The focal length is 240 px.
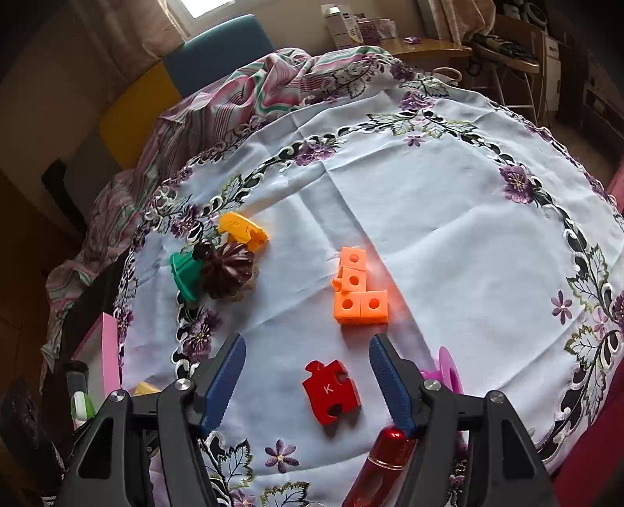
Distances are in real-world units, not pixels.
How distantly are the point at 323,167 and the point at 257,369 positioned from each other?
0.25m

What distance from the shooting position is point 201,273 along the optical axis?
0.23 metres

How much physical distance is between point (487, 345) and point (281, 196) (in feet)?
0.90

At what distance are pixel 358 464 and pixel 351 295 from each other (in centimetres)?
12.7

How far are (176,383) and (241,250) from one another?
6.82 inches

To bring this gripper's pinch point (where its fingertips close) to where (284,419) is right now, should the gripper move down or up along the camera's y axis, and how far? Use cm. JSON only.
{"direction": "down", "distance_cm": 7.8}

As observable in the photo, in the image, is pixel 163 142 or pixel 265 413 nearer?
pixel 265 413

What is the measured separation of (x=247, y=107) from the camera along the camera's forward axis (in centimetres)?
40.6

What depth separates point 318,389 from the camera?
0.15 metres

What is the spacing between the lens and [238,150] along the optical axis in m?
0.39

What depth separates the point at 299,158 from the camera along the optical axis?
0.32m

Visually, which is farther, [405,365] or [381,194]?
[381,194]

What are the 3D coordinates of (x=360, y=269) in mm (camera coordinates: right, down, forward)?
(42, -2, 187)

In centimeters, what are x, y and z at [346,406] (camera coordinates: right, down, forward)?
(2.6, 8.9, 14.1)

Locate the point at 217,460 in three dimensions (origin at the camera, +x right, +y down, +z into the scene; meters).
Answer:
(-0.079, 0.168, 0.155)

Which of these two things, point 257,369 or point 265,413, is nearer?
point 265,413

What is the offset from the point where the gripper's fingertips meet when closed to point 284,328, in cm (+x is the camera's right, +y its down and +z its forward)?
(-2.0, 1.2, 7.5)

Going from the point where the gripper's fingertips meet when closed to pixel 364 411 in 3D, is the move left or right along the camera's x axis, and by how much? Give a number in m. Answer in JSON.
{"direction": "right", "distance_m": 0.040}

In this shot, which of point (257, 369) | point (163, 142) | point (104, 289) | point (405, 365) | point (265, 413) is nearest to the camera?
point (405, 365)

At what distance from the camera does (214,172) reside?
0.41 m

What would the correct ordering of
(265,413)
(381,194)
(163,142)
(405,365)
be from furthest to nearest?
(163,142), (381,194), (265,413), (405,365)

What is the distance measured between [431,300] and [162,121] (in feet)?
2.73

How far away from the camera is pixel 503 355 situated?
124mm

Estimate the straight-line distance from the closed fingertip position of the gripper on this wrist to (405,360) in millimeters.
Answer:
56

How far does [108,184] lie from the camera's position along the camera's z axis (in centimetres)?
66.1

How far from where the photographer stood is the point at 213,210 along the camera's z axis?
0.34 m
